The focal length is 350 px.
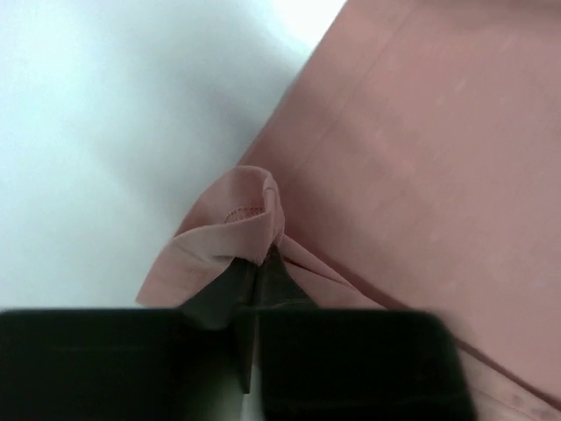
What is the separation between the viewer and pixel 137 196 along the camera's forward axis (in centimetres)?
18.7

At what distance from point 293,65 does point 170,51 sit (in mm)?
57

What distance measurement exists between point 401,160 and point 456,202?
3.8 cm

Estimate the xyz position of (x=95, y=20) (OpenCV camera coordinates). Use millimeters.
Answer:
(-82, -89, 156)

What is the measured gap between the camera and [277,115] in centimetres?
16.5

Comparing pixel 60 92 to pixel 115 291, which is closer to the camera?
pixel 60 92

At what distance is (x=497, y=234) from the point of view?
0.181 metres

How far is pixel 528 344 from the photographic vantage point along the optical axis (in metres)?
0.201

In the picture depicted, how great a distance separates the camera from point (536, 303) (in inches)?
7.57

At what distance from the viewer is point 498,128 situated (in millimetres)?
163

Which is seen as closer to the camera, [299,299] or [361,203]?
[299,299]

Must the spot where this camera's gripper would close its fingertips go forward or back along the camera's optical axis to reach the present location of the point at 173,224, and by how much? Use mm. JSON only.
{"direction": "forward", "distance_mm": 42}

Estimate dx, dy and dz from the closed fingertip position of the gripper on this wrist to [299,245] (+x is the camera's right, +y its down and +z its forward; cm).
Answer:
(1.9, 0.0, 3.6)

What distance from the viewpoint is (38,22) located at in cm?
15.8

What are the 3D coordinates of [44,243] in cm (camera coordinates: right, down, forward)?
(-13.7, 1.8, 20.3)

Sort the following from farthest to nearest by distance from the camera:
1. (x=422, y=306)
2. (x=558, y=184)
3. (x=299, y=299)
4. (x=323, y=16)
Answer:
(x=422, y=306), (x=558, y=184), (x=323, y=16), (x=299, y=299)

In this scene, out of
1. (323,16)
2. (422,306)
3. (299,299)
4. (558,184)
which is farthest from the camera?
(422,306)

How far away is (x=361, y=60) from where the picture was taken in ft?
0.503

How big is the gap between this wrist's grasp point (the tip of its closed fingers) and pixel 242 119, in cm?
6.6

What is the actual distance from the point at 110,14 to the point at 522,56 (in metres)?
0.185

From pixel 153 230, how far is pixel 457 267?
0.171m

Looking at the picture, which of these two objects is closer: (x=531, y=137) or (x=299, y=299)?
(x=299, y=299)

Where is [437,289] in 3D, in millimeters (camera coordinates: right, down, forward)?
(93, 43, 194)

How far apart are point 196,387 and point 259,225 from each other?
9.4 cm

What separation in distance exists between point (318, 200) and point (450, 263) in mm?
82

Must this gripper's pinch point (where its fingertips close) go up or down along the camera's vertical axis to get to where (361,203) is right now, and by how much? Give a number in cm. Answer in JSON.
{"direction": "up", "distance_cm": 2.2}

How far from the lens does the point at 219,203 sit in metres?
0.176
